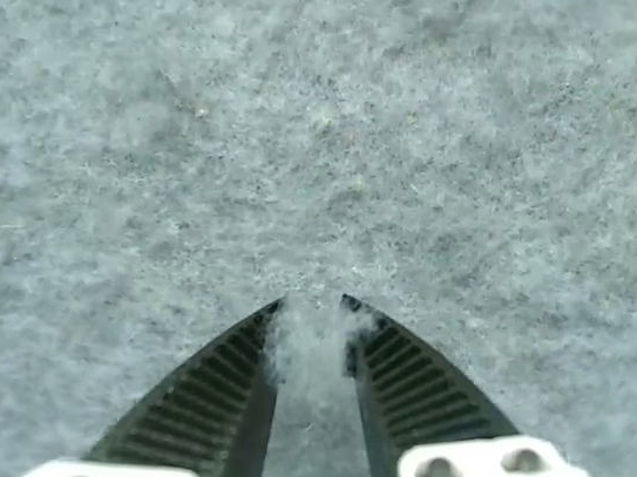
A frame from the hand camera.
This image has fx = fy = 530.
Looking through the camera, the surface at x=374, y=239 is about 14.0 cm away.
In this image, the depth of the surface at x=232, y=285 is roughly 14.0 cm.
The surface at x=527, y=331 sits 13.6 cm from the camera.
Between the surface at x=262, y=387 and the surface at x=232, y=285, the distance is 3.6 cm.
Looking through the camera, the surface at x=309, y=434 is about 13.4 cm away.
